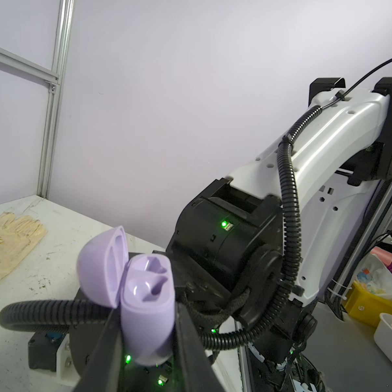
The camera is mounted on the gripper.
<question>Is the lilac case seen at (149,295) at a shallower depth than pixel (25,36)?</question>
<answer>yes</answer>
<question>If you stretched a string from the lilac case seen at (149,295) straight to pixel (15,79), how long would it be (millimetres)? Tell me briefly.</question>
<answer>As the crow flies, the lilac case seen at (149,295) to pixel (15,79) is 744 mm.</answer>
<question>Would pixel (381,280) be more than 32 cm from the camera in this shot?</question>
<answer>yes</answer>
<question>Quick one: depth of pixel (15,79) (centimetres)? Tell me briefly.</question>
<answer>In this image, the depth of pixel (15,79) is roughly 52.4 cm.</answer>
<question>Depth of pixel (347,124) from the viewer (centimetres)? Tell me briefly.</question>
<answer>Pixel (347,124) has a depth from the camera of 24.0 cm.</answer>
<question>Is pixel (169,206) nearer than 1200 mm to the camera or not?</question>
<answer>yes</answer>
